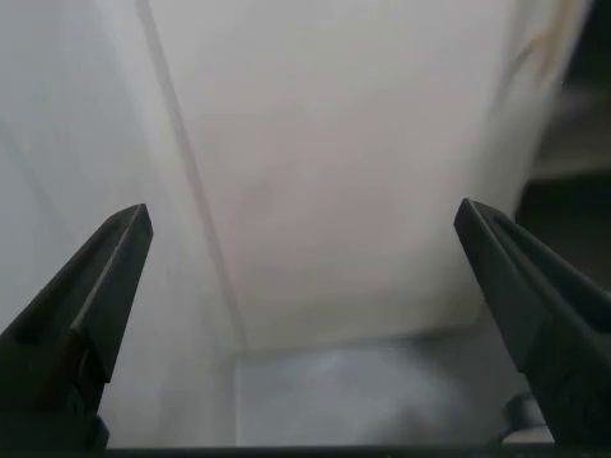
Work out how far the surface at 441,34 is from the camera's viewpoint. Use a full sentence. Measured from the camera, the surface at 441,34 is 0.388 metres away.
Which of the surface at 246,54 and the surface at 225,263 is the camera farther from? Use a full sentence. Between the surface at 225,263 and the surface at 246,54, the one that lies farther from the camera is the surface at 225,263.
How far from the surface at 341,126 is the surface at 246,54? Use a full sentence. The distance of the surface at 246,54 from the surface at 341,126 is about 0.124 metres.
How far would I have to move to get from the surface at 239,120 to the surface at 441,34 in a straight line? Use a full sentence. The surface at 239,120 and the surface at 441,34 are 0.201 metres apart.
how much further is the surface at 325,331 than the surface at 341,126 from the cam
Use a full sentence. The depth of the surface at 325,331 exceeds that of the surface at 341,126 by 0.271 metres.
How far is the surface at 239,120 from me, looking through this camera? Use a full sentence. Looking through the camera, the surface at 239,120 is about 0.407 metres away.
